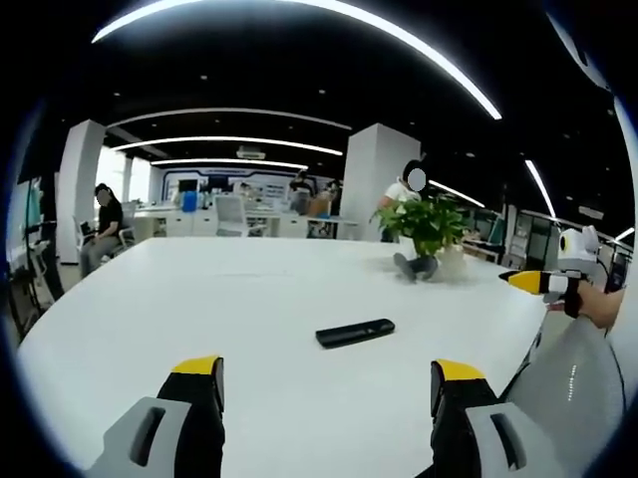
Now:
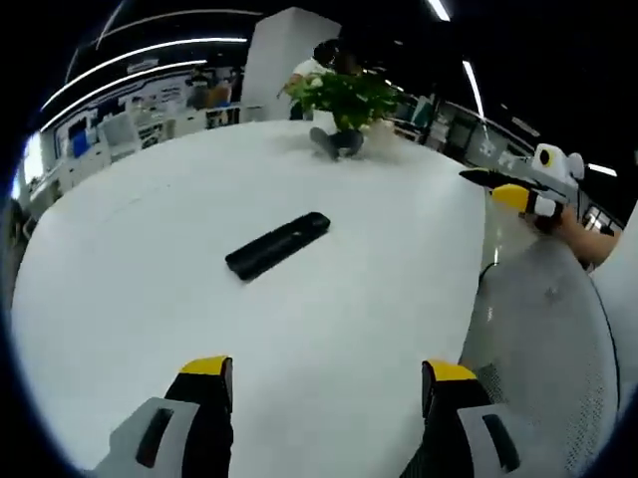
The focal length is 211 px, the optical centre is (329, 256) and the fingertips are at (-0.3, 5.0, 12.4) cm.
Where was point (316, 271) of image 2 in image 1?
[378, 355]
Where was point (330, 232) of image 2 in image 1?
[395, 333]
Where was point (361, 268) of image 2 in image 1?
[411, 359]
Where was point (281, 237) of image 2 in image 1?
[358, 329]
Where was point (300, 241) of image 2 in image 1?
[372, 334]
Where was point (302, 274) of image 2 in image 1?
[368, 355]
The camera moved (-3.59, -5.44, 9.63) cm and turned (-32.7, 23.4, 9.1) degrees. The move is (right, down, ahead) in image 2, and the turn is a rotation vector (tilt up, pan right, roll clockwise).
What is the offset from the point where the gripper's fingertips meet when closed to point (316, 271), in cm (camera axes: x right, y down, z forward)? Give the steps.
Match in image 1: (378, 355)
Lens distortion: too large to triangulate
Estimated depth ≈ 24.0 cm
Right of the camera = (x − centre x) × depth / focal length = (316 − 329) × 24.0 / 211 = -1.5 cm
Down from the camera = (y − centre y) × depth / focal length = (271 − 256) × 24.0 / 211 = 1.7 cm
Offset = (right, down, depth) − fingertips = (-1.5, 1.7, 24.0) − (-0.3, 5.0, 12.4) = (-1.2, -3.3, 11.6) cm
Would closing now pinch that exact spot? no
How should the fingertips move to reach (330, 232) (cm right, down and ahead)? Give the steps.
Match in image 1: (395, 333)
Lens distortion: too large to triangulate
Estimated depth ≈ 29.6 cm
Right of the camera = (x − centre x) × depth / focal length = (330 − 329) × 29.6 / 211 = 0.1 cm
Down from the camera = (y − centre y) × depth / focal length = (232 − 256) × 29.6 / 211 = -3.4 cm
Offset = (right, down, depth) − fingertips = (0.1, -3.4, 29.6) − (-0.3, 5.0, 12.4) = (0.4, -8.4, 17.2) cm
Would closing now pinch that exact spot? no
